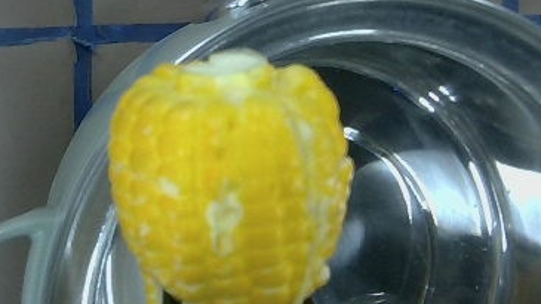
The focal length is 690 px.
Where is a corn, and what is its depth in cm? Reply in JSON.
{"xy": [230, 165], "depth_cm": 13.3}
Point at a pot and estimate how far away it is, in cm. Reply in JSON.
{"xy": [494, 251], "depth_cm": 31.5}
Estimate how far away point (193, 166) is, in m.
0.134
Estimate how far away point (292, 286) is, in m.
0.136
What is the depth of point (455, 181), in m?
0.324
